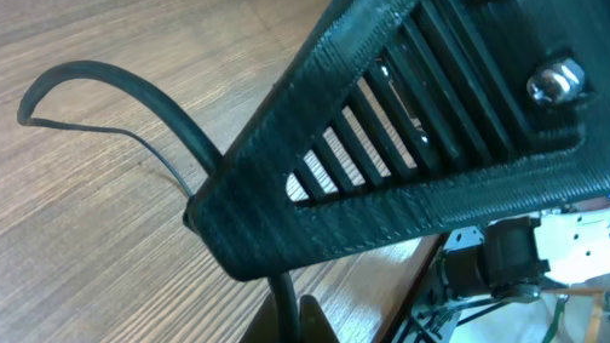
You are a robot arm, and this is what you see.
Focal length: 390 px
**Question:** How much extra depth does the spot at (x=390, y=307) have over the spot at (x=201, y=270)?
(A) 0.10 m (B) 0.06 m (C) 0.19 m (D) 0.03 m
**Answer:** (A) 0.10 m

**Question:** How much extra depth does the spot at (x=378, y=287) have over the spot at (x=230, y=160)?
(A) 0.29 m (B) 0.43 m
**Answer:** (B) 0.43 m

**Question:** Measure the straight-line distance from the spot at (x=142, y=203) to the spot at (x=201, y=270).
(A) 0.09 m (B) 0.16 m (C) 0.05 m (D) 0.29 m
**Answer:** (A) 0.09 m

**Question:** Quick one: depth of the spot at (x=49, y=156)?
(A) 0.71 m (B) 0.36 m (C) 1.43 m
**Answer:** (B) 0.36 m

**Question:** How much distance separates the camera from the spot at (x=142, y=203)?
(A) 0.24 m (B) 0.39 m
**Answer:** (B) 0.39 m

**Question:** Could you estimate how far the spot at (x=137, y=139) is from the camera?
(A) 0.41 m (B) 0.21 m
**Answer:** (A) 0.41 m

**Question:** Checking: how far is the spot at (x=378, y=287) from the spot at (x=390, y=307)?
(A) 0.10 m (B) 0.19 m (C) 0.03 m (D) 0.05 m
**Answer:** (C) 0.03 m

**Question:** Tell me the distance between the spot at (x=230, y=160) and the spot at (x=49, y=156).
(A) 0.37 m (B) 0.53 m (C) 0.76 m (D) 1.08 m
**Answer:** (A) 0.37 m

